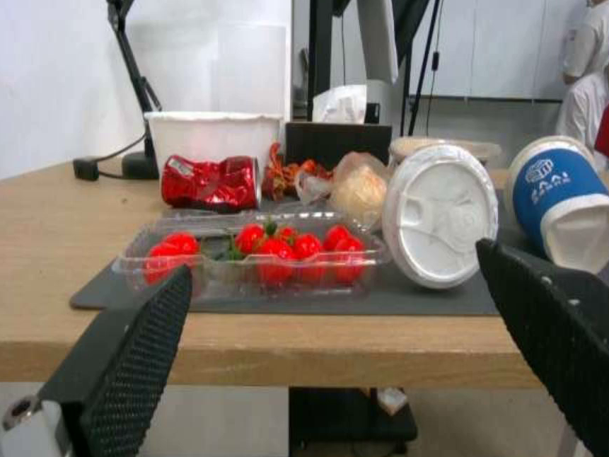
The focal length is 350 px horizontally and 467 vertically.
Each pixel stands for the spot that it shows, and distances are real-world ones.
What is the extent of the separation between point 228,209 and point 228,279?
0.658 feet

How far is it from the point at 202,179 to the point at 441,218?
30.3 cm

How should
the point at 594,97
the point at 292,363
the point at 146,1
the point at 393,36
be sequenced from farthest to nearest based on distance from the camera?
the point at 594,97 > the point at 393,36 > the point at 146,1 > the point at 292,363

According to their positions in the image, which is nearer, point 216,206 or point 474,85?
point 216,206

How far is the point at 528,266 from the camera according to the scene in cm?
9.3

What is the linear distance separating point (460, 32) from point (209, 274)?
8.794 feet

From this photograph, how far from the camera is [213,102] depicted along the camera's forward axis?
0.788 meters

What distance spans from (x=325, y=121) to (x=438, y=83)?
6.750 ft

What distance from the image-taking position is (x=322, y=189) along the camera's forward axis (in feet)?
1.374

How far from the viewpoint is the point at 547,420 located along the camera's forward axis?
1249 millimetres

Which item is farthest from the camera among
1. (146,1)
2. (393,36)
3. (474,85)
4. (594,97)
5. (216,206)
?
(474,85)

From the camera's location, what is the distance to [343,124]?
704mm

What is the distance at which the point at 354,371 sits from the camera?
0.208 m

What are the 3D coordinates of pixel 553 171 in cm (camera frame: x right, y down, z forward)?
(23.9, -4.1, 32.7)

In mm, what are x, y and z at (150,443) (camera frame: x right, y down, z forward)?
(-445, 468, 983)

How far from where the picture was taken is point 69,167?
2.231 feet

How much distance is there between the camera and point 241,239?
28.2 cm

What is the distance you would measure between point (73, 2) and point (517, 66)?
2700mm

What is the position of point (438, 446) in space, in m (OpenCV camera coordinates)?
(0.450, 0.545, 1.133)

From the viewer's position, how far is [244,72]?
74.6cm

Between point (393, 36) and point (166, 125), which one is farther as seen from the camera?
point (393, 36)

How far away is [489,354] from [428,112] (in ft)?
9.453
